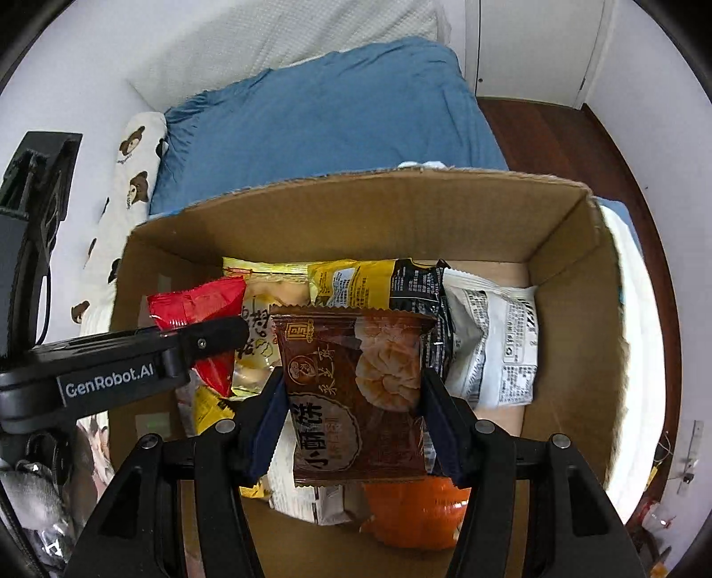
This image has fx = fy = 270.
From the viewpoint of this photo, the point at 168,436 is 22.9 cm away.
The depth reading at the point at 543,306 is 17.3 cm.
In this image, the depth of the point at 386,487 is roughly 16.4 cm.
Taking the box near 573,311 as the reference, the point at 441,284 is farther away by 5.2 cm.
